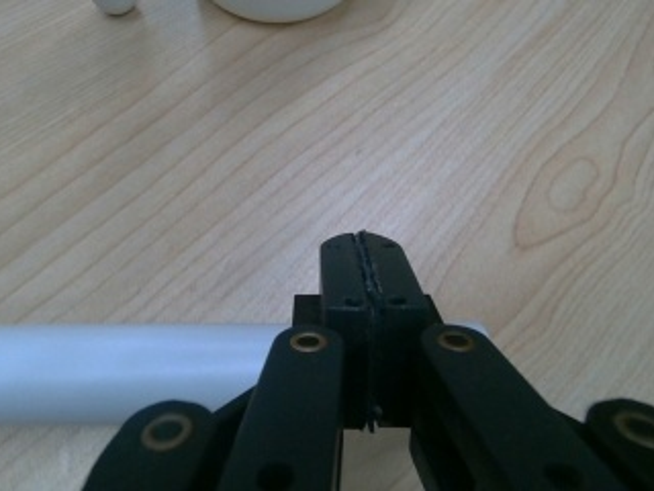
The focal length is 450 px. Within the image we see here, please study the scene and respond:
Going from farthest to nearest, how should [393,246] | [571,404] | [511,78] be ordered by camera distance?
[511,78], [571,404], [393,246]

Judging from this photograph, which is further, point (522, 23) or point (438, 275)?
point (522, 23)

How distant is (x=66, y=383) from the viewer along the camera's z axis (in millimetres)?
109

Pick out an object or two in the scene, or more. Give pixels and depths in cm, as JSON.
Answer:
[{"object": "white toothbrush", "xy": [72, 371], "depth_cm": 10.5}]

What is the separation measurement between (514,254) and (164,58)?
5.57 inches

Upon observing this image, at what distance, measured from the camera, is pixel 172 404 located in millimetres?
61

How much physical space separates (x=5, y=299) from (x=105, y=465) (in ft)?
0.338

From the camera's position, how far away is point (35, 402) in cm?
10.9

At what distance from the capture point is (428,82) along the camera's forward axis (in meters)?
0.165

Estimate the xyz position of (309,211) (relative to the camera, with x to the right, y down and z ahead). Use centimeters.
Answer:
(-0.6, -1.1, 14.3)

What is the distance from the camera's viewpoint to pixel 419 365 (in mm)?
73

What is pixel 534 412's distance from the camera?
5.7 centimetres

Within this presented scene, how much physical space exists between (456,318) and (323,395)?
0.268 ft

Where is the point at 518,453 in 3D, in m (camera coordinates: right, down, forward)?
(0.022, 0.023, 0.051)

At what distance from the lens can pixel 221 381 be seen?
0.302 feet

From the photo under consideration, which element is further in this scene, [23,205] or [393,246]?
[23,205]

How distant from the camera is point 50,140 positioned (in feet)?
0.484

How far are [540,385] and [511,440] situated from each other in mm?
85
